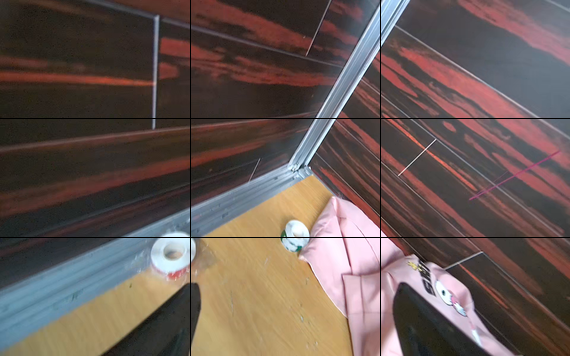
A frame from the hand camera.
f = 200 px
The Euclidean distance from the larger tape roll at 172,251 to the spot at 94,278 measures 9 cm.
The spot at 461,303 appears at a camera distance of 41 cm.
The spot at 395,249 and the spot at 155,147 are 53 cm apart.
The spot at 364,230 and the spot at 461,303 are 23 cm apart.
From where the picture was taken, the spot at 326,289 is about 38 cm away.
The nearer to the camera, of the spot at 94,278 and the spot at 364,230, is the spot at 94,278.
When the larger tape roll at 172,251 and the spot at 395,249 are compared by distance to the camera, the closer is the larger tape roll at 172,251.
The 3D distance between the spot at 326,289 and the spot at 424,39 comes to 50 cm.
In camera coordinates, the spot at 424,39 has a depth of 40 cm.
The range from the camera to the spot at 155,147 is 25 cm.
